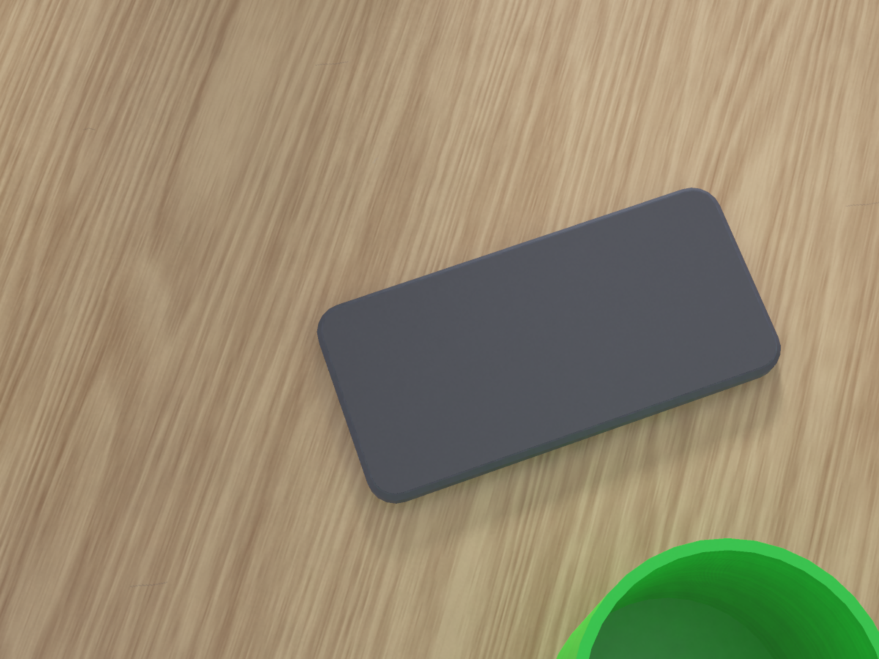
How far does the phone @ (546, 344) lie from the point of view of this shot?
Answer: 18.7 inches
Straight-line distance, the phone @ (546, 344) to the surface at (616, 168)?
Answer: 2.8 inches
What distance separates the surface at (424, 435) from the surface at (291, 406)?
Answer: 1.8 inches
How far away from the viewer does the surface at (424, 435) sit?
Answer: 18.3 inches
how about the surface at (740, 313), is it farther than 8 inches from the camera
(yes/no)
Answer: Yes
